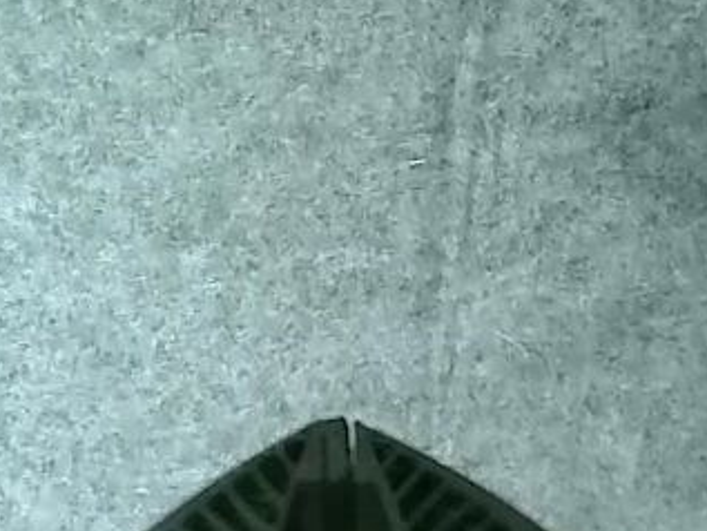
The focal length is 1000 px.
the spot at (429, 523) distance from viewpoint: 0.111 meters.
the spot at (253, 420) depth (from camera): 0.251 meters.
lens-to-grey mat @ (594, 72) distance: 0.226 meters.
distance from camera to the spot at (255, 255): 0.250 meters.
